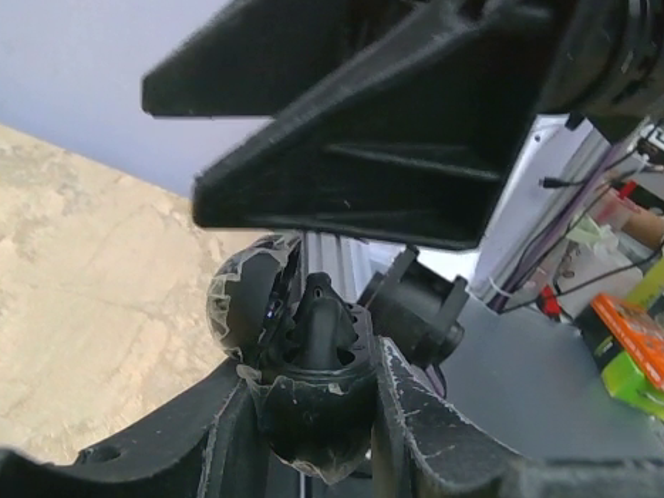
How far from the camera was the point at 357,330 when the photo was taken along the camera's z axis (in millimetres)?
124

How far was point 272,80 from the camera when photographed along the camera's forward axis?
0.196 m

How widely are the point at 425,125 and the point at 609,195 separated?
0.744 m

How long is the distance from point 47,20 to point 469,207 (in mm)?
627

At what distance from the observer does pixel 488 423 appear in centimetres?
57.8

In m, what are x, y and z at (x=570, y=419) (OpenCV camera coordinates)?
(0.291, 0.207, 0.659)

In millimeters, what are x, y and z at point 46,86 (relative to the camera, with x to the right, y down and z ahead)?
(-332, -189, 654)

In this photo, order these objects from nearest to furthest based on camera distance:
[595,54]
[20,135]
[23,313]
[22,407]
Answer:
[595,54]
[22,407]
[23,313]
[20,135]

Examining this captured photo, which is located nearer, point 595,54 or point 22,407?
point 595,54

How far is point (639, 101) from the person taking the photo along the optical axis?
20.2 centimetres

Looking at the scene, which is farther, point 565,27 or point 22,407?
point 22,407

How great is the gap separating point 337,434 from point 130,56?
63.3cm

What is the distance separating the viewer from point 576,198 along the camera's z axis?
717 millimetres

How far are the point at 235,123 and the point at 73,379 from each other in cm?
37.8

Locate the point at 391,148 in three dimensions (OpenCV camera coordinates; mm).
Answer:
(16, -26, 145)

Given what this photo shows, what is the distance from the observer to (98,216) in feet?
1.880

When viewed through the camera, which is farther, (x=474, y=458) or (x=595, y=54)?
(x=595, y=54)

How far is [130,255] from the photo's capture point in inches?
21.55

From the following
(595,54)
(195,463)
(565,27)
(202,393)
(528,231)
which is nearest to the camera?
(195,463)

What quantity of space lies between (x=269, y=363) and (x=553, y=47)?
98 mm

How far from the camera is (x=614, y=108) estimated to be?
0.670ft

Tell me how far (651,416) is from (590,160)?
371 mm

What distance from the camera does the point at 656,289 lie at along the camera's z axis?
2.854 ft
